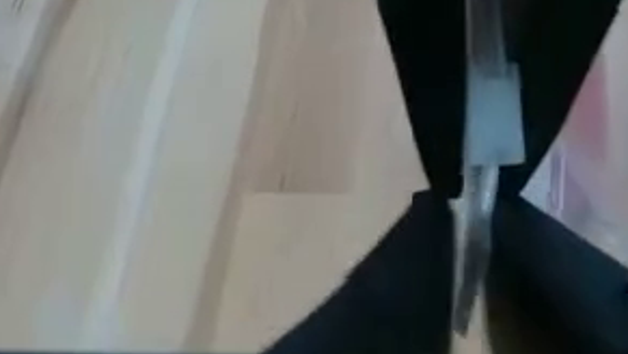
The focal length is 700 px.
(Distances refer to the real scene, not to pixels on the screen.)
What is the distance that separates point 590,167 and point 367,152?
0.081 metres

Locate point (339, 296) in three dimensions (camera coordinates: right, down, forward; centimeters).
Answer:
(0.3, 1.2, 7.2)

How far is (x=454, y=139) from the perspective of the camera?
101mm

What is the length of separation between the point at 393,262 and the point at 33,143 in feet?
0.916

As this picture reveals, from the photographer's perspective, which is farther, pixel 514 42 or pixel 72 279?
pixel 72 279

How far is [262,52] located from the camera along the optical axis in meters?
0.302

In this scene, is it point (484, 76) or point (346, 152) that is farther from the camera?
point (346, 152)

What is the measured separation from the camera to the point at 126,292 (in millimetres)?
276

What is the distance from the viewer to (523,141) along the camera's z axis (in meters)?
0.100

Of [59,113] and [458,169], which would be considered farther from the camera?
[59,113]

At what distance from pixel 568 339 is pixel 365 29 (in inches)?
9.42

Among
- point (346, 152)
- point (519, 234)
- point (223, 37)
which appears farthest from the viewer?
point (223, 37)

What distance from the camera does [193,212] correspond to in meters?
0.281

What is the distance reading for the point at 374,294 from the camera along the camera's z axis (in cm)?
7.2

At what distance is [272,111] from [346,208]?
0.183 feet

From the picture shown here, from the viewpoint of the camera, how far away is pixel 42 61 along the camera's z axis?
34.4 centimetres

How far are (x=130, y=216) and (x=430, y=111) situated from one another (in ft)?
0.700

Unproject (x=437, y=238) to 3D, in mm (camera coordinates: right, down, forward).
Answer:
(15, 7, 85)

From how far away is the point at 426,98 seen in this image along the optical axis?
0.096 m

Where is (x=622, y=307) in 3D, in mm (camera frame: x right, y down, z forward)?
(30, 13, 66)

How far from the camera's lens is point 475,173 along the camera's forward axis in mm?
102

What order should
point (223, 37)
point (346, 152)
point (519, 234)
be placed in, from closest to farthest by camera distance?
point (519, 234) → point (346, 152) → point (223, 37)

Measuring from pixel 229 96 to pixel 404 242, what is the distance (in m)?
0.222
